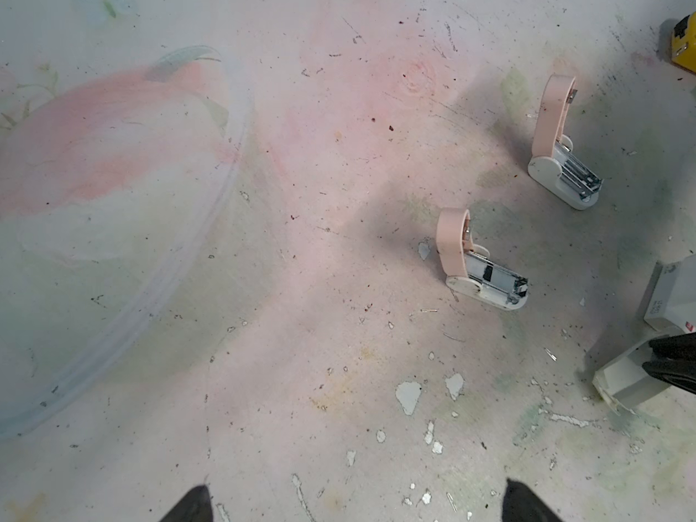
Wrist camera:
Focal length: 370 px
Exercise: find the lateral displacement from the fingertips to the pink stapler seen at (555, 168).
right: 16.1 centimetres
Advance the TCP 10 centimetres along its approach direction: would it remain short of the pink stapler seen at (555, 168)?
yes
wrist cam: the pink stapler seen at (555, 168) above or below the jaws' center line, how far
up: 3.1 centimetres
